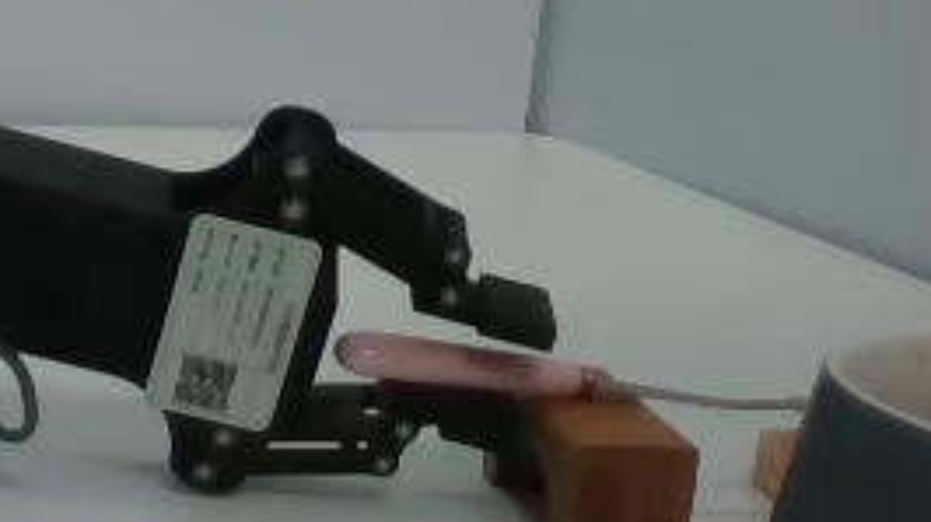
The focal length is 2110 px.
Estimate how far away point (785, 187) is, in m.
0.881
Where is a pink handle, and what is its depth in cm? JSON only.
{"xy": [383, 355], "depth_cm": 48.8}
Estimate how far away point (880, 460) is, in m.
0.316
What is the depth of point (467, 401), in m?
0.503
